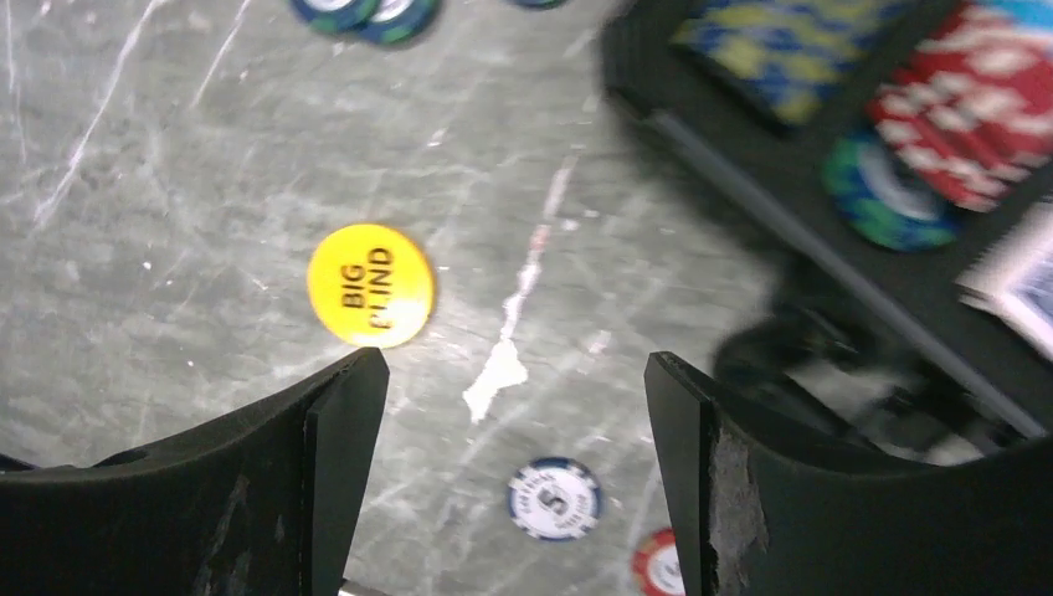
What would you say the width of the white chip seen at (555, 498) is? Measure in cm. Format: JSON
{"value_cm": 4.0}
